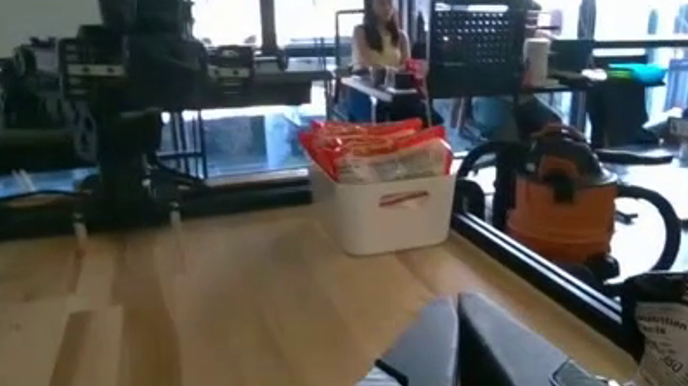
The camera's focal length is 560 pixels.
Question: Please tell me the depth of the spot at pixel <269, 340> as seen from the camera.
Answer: Close to 0.46 m.

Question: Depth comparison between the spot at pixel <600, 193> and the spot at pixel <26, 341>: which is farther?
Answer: The spot at pixel <600, 193>, by depth.

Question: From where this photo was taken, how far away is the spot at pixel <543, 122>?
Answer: Roughly 2.77 m.

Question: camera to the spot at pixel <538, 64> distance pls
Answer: Approximately 2.56 m.

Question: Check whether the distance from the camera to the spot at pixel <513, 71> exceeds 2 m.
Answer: yes

